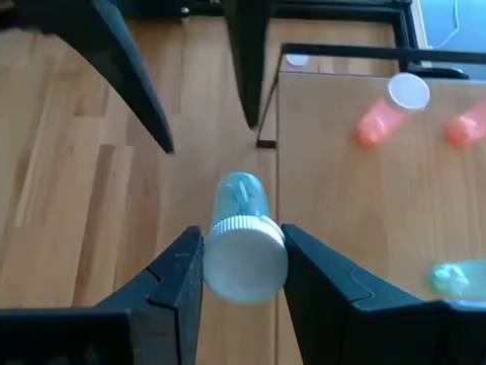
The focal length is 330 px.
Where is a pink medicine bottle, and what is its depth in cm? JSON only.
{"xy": [406, 99], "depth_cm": 20.9}
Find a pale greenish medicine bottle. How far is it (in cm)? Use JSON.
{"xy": [244, 251], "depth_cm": 9.5}
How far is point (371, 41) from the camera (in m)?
0.481
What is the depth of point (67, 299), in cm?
36.9
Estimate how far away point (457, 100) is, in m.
0.284
